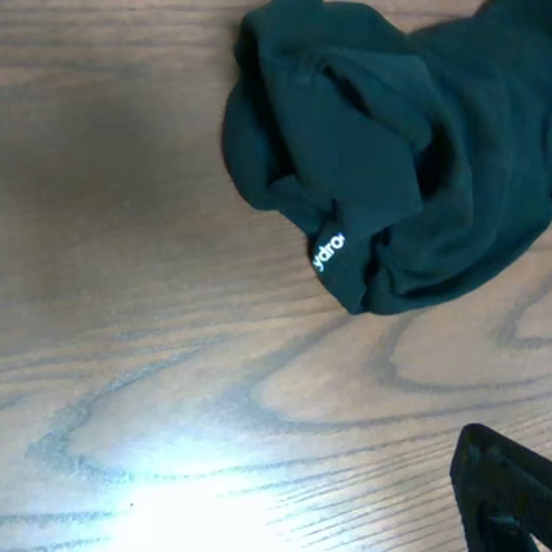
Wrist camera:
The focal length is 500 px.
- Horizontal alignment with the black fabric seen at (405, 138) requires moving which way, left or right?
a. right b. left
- a
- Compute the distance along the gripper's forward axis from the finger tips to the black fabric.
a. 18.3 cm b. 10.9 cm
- a
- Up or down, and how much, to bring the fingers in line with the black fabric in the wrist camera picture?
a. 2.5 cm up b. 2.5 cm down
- a
